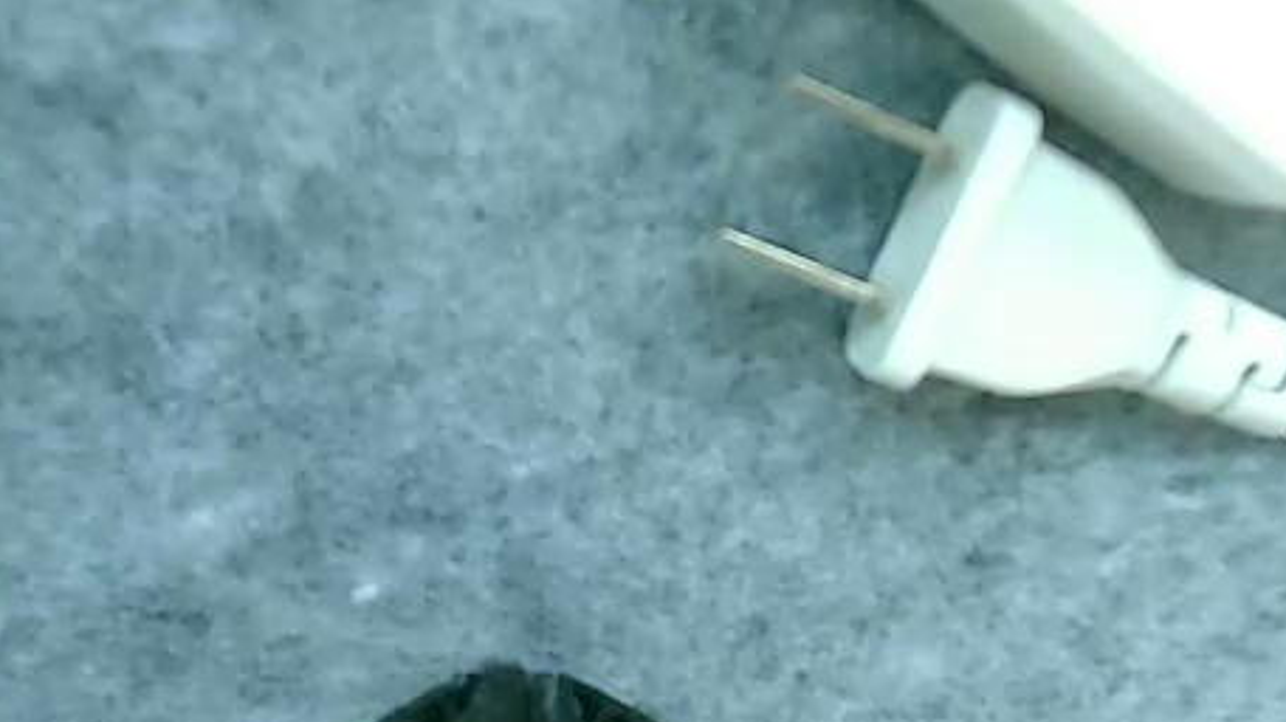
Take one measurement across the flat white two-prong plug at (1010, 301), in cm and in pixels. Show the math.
Actual span ~ 2.0 cm
Edge pixels: (947, 380), (1108, 180)
Apparent span = sqrt((1108 - 947)**2 + (380 - 180)**2) = 257 px
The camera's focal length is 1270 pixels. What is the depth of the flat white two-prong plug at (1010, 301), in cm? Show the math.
Distance = focal length * actual span / apparent span = 1270 * 2.0 / 257 = 9.9 cm
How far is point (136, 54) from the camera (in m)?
0.104
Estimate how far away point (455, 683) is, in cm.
11.7
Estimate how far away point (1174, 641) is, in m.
0.121
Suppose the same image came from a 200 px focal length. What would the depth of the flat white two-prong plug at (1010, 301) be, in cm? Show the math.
Distance = focal length * actual span / apparent span = 200 * 2.0 / 257 = 1.6 cm
